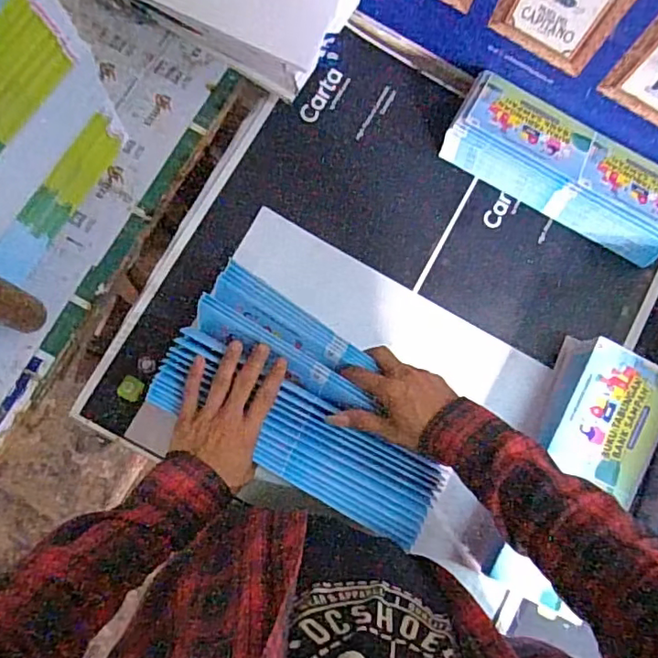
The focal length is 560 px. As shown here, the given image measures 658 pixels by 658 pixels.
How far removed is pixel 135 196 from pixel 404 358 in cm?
37.0

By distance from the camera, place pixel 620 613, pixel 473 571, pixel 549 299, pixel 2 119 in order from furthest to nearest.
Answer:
pixel 549 299, pixel 473 571, pixel 2 119, pixel 620 613

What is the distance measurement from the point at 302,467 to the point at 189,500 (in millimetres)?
118

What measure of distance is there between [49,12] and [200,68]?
24.8 centimetres

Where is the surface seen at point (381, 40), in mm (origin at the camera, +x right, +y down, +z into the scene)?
(71, -383, 772)

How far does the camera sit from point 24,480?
141.4cm

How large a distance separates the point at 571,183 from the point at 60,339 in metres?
0.623

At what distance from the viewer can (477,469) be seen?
484 mm

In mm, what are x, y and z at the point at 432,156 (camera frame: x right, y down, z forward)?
(141, -232, 765)

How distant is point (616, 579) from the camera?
37.9 cm

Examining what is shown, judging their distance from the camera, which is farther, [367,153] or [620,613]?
[367,153]

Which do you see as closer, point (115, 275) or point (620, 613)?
point (620, 613)

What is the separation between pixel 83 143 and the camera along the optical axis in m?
0.615

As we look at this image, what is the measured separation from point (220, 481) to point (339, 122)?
1.624ft

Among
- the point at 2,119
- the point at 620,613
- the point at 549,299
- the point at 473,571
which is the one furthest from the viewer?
the point at 549,299

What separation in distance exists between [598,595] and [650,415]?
31.4cm

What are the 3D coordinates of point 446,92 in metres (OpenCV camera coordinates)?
(0.159, -0.316, 0.768)

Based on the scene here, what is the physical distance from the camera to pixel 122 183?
26.82 inches

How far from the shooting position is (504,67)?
721 mm

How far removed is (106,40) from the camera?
28.30 inches

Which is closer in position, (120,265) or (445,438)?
(445,438)

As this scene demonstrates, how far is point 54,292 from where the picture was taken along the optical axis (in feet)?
2.141

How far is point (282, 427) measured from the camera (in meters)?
0.563
